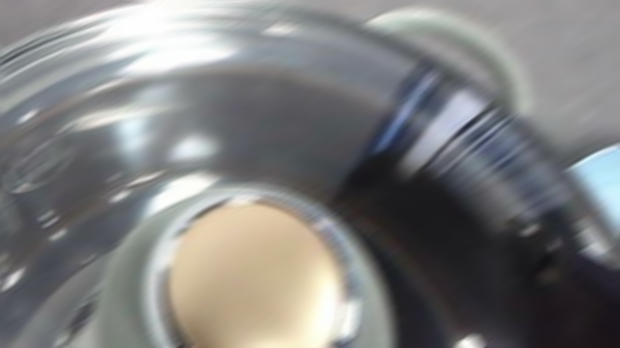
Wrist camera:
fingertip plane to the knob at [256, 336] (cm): 2.1
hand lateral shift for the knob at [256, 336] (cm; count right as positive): +0.3
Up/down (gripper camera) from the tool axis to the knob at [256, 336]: down
